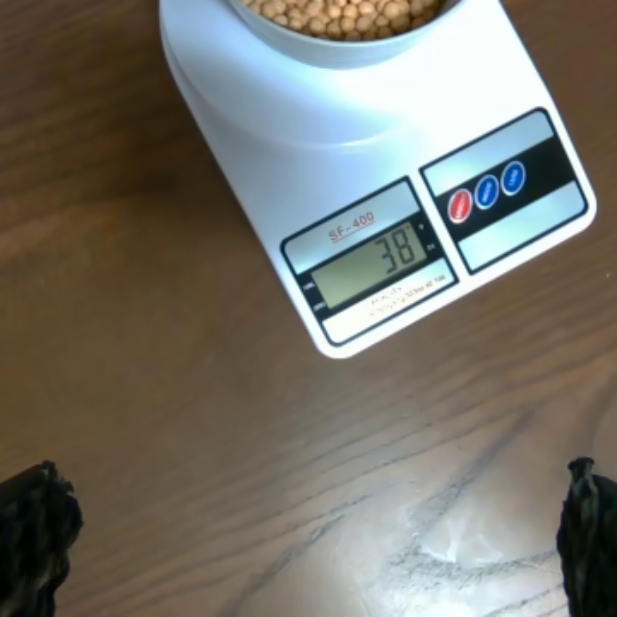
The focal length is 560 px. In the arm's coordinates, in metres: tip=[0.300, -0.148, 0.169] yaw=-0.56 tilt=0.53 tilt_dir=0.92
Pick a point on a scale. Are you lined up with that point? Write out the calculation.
Scale: pixel (283, 139)
Where the gripper would land: (301, 404)
Gap right in the picture ~ -0.010 m
Gap up in the picture ~ 0.114 m
Picture right, in the arm's axes = (cos(yaw), sin(yaw)) = (cos(-0.56), sin(-0.56)) = (0.847, -0.531)
Picture up, in the arm's axes = (-sin(yaw), cos(yaw)) = (0.531, 0.847)
Move = gap right * picture right + gap up * picture up = -0.010 * (0.847, -0.531) + 0.114 * (0.531, 0.847) = (0.052, 0.102) m
New position = tip + move = (0.300, -0.148) + (0.052, 0.102) = (0.352, -0.046) m
Length of the move = sqrt(0.052**2 + 0.102**2) = 0.114 m
Lined up (within 0.02 m)? 0.114 >= 0.02, so no
